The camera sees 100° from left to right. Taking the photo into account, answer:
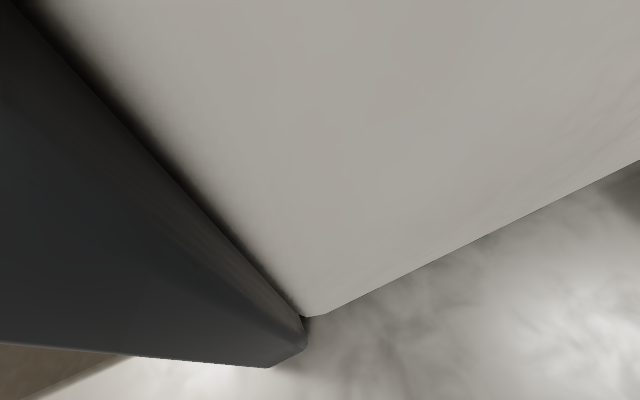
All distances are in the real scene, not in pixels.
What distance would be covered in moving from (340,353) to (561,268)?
296 mm

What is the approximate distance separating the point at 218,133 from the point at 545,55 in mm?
130

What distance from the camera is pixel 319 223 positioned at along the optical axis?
5.43 inches

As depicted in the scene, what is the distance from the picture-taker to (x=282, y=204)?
113mm

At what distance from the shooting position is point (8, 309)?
0.214ft

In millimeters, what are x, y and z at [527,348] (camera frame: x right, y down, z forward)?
(229, 164, 298)

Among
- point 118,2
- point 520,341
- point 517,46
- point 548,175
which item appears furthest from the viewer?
point 520,341

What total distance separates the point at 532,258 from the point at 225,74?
426 millimetres

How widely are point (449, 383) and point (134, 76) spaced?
366mm

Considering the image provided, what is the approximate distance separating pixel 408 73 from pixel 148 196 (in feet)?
0.28

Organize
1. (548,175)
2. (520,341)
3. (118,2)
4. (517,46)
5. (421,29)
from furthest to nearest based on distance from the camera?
(520,341)
(548,175)
(517,46)
(421,29)
(118,2)

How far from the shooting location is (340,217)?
0.14 metres

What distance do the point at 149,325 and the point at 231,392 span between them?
0.873 ft

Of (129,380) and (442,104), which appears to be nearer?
(442,104)

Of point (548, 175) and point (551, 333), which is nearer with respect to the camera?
point (548, 175)

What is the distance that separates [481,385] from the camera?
0.28 m

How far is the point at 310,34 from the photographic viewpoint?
0.07 meters

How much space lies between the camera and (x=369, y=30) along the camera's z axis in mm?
70

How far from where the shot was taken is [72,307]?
75 mm

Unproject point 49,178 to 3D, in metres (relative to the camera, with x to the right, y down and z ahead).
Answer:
(-0.049, -0.004, 0.048)

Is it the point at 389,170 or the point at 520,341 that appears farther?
the point at 520,341

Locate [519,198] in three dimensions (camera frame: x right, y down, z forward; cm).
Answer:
(19.5, -0.1, 26.4)

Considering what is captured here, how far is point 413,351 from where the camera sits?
30.7 centimetres
